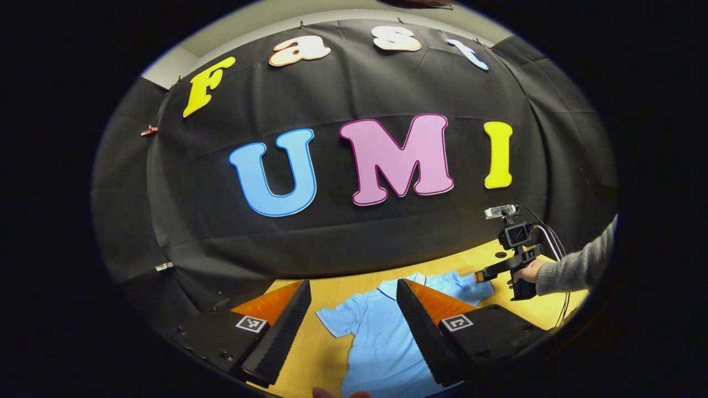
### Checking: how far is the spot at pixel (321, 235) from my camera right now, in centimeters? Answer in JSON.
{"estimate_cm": 61}

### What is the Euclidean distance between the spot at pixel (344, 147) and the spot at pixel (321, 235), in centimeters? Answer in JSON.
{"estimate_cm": 35}

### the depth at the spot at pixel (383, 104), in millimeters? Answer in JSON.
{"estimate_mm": 469}

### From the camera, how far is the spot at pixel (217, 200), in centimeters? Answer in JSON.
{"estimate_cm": 54}

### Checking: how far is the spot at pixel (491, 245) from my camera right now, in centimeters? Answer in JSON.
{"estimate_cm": 59}

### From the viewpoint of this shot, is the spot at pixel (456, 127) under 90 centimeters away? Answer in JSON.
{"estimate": true}

